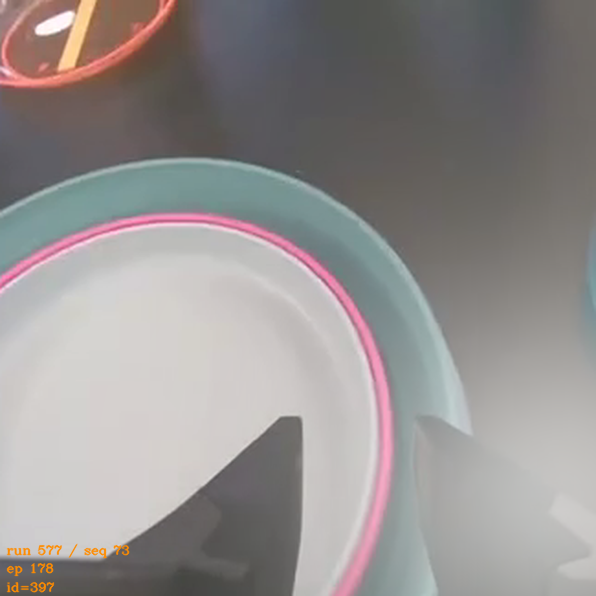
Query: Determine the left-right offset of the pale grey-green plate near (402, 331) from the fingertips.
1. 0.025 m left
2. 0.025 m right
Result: 2
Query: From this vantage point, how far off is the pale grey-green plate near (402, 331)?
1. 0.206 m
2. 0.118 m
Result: 1
